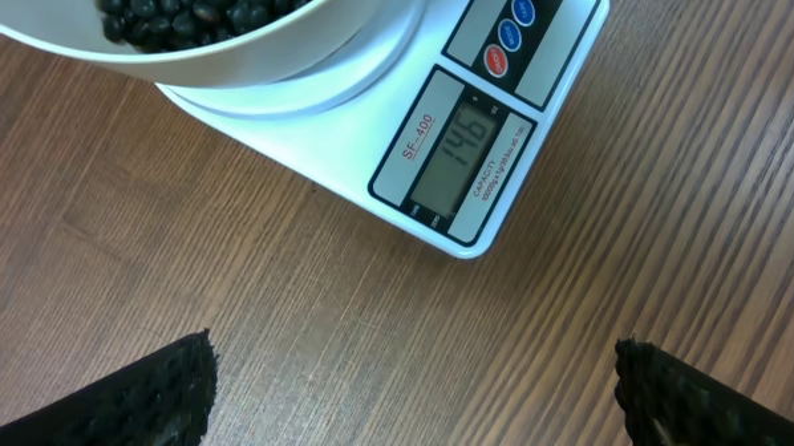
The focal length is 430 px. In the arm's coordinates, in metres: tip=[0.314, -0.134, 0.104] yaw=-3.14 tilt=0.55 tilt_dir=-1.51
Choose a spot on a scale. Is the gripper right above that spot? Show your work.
Scale: at (531, 67)
Spot straight below the gripper: (431, 299)
Error right in the image ≈ 0.047 m
Error up in the image ≈ 0.112 m
Image right, in the arm's axes = (cos(yaw), sin(yaw)) = (cos(-3.14), sin(-3.14)) = (-1.000, -0.002)
Image up, in the arm's axes = (-sin(yaw), cos(yaw)) = (0.002, -1.000)
Move = error right × image right + error up × image up = 0.047 × (-1.000, -0.002) + 0.112 × (0.002, -1.000) = (-0.047, -0.112) m
Target = tip + move = (0.314, -0.134) + (-0.047, -0.112) = (0.267, -0.246) m
Distance to move = √((-0.047)² + (-0.112)²) = 0.121 m
Lined up (within 0.02 m)? 0.121 ≥ 0.02, so no
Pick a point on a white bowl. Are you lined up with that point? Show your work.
White bowl: at (304, 60)
Spot straight below the gripper: (431, 299)
Error right in the image ≈ -0.044 m
Error up in the image ≈ 0.090 m
Image right, in the arm's axes = (cos(yaw), sin(yaw)) = (cos(-3.14), sin(-3.14)) = (-1.000, -0.002)
Image up, in the arm's axes = (-sin(yaw), cos(yaw)) = (0.002, -1.000)
Move = error right × image right + error up × image up = -0.044 × (-1.000, -0.002) + 0.090 × (0.002, -1.000) = (0.044, -0.090) m
Target = tip + move = (0.314, -0.134) + (0.044, -0.090) = (0.358, -0.224) m
Distance to move = √(0.044² + (-0.090)²) = 0.100 m
Lined up (within 0.02 m)? 0.100 ≥ 0.02, so no
